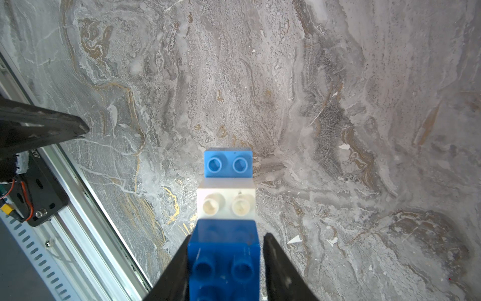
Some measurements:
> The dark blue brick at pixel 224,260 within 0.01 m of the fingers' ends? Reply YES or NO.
NO.
